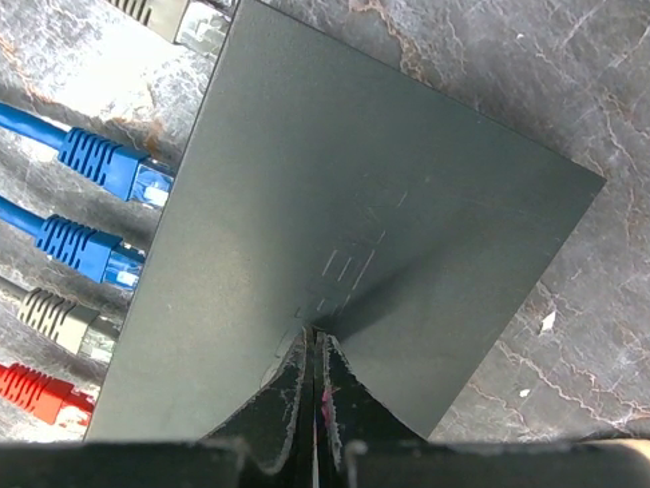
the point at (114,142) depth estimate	14.6 cm
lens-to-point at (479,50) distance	14.6 cm
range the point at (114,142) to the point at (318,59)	6.3 cm
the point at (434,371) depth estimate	15.2 cm
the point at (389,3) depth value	14.3 cm
